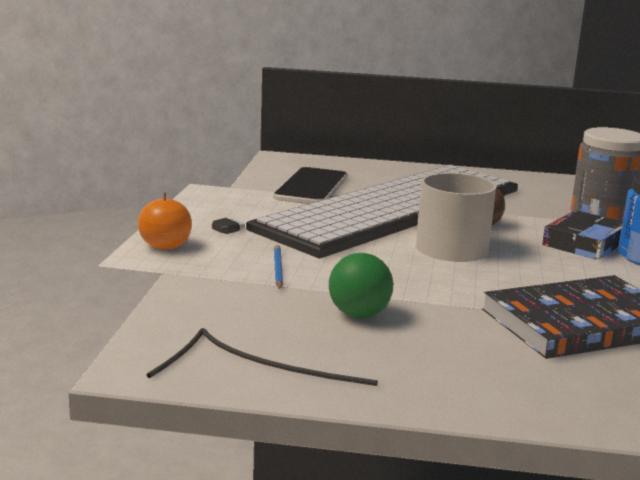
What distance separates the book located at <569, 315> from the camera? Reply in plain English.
Somewhere near 0.91 m.

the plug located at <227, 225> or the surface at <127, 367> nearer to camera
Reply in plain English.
The surface at <127, 367>.

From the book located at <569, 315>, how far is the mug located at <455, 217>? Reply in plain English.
Close to 0.21 m.

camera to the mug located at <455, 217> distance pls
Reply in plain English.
Around 1.07 m.

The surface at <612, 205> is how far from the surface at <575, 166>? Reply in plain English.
Looks like 0.33 m.

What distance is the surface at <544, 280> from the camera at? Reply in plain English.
Close to 1.05 m.

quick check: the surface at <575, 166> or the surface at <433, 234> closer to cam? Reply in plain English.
The surface at <433, 234>, it seems.

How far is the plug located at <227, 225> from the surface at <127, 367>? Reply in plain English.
Around 0.36 m, point to point.

